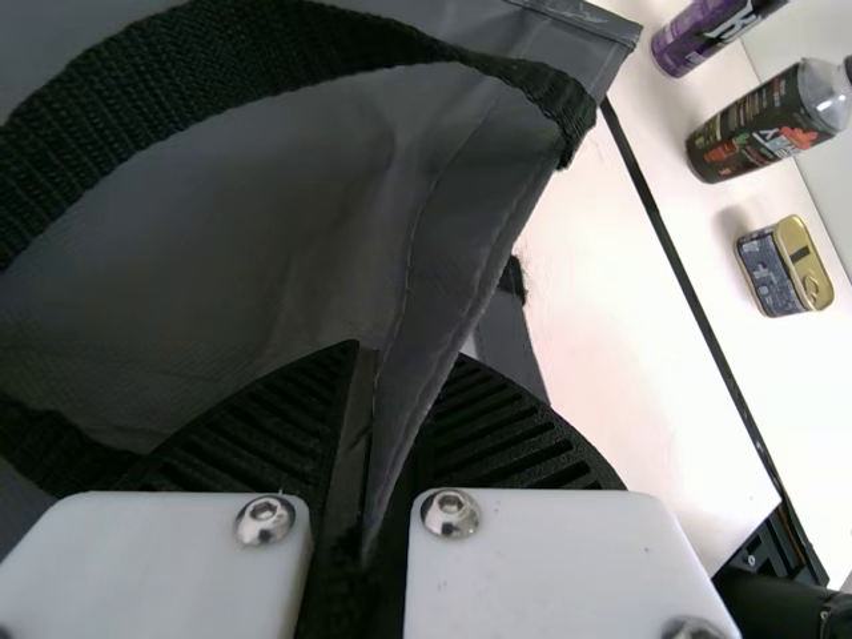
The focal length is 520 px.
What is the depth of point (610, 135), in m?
0.491
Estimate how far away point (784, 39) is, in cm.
62.6
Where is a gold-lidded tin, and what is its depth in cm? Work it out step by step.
Pixel: (779, 260)
Endpoints: (765, 228), (802, 312)
Apparent size = sqrt((802 - 765)^2 + (312 - 228)^2) = 92 px
Physical size: about 9.1 cm
Distance from the camera = focal length * physical size / apparent size = 520 * 9.1 / 92 = 51.4 cm
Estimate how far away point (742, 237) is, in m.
0.549
